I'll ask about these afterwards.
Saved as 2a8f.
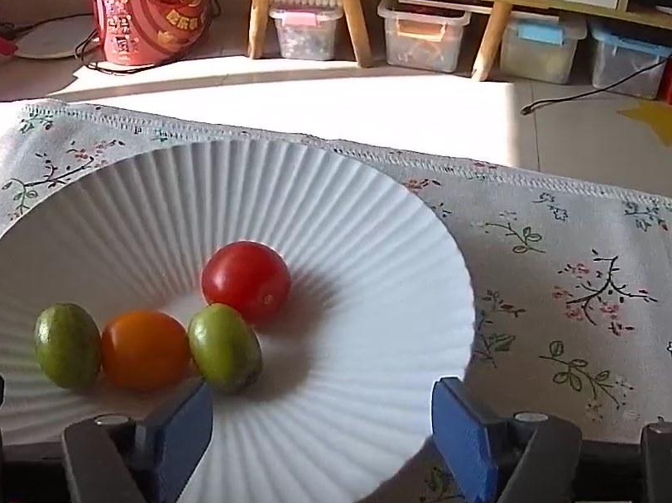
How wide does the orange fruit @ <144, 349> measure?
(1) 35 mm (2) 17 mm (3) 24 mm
1
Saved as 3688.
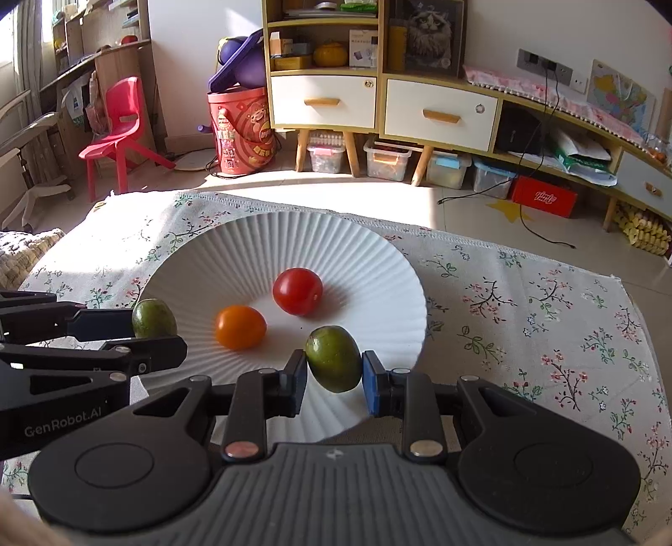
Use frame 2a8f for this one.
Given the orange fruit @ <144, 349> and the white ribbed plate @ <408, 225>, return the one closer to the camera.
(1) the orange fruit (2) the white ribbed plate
1
